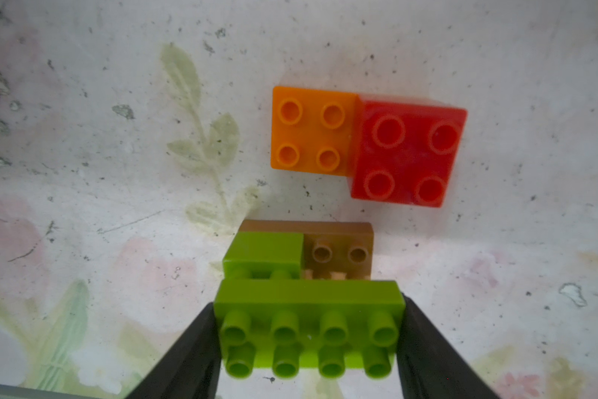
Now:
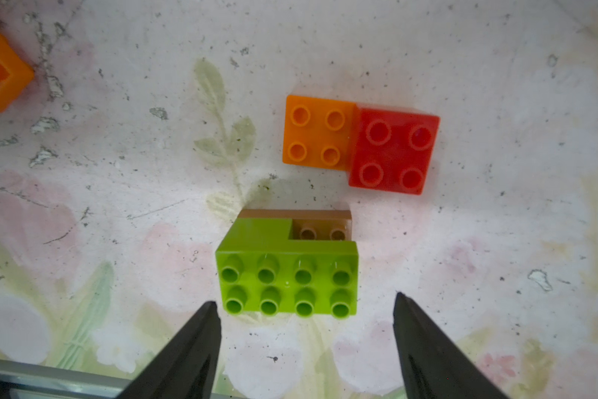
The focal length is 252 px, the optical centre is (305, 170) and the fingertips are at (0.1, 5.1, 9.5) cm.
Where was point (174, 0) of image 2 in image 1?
out of view
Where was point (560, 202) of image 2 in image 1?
out of view
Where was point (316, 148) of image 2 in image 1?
[310, 150]
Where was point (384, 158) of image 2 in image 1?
[396, 164]
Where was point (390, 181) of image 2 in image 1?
[403, 192]
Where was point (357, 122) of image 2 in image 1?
[360, 118]
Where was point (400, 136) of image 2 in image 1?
[417, 137]
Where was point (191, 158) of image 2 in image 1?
[165, 163]
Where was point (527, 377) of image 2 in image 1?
[553, 397]
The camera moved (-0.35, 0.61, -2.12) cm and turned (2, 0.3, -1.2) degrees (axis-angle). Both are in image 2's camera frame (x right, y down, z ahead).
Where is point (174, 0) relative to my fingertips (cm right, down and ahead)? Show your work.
Same point in image 1: out of view, so can't triangulate
Depth by eye ~ 11.8 cm
Right of the camera ~ -6.1 cm
Down from the camera ~ -7.4 cm
From the fingertips = (right, down, depth) - fingertips = (-6.1, -7.4, 11.8) - (0.1, 5.1, 9.5) = (-6.2, -12.5, 2.3) cm
Between the fingers? no
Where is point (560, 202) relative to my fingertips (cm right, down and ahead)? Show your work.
Same point in image 1: out of view, so can't triangulate
Depth by eye ~ 13.4 cm
Right of the camera = (x - centre x) * depth / focal length = (560 - 305) * 13.4 / 252 = 13.6 cm
Down from the camera = (y - centre y) * depth / focal length = (202 - 170) * 13.4 / 252 = 1.7 cm
From the fingertips = (right, down, depth) - fingertips = (13.6, 1.7, 13.4) - (0.1, 5.1, 9.5) = (13.5, -3.4, 3.9) cm
Between the fingers? no
